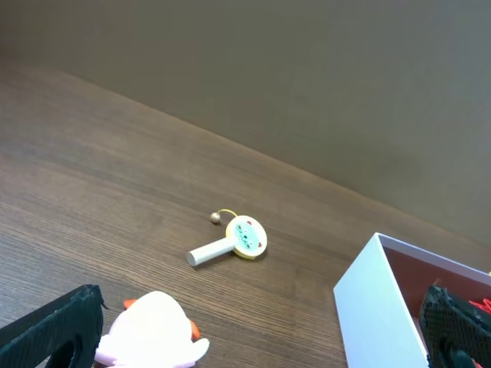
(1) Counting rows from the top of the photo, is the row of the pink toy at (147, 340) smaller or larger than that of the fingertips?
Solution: larger
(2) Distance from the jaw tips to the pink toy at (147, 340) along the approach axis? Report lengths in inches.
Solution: 2.8 in
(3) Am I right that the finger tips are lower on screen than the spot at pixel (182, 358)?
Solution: no
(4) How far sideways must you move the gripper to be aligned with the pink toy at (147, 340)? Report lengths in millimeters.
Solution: 72 mm to the left
